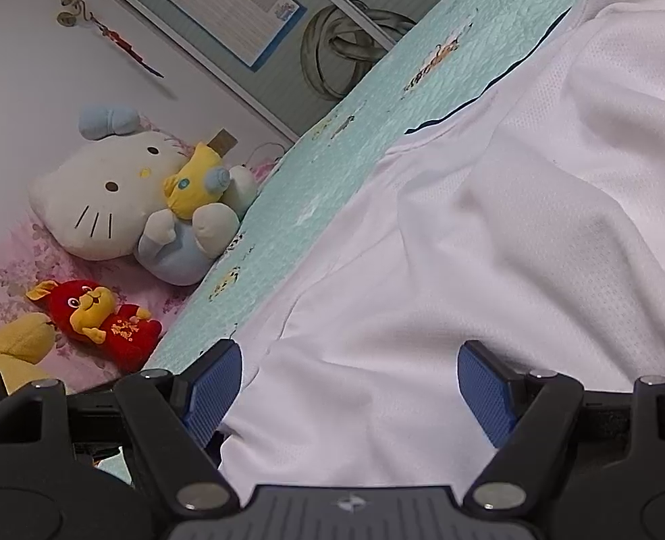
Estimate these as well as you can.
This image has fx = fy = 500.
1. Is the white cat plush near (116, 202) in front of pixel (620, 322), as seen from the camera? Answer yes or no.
no
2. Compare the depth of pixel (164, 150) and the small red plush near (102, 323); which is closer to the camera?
the small red plush near (102, 323)
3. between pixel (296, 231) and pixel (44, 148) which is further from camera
pixel (44, 148)
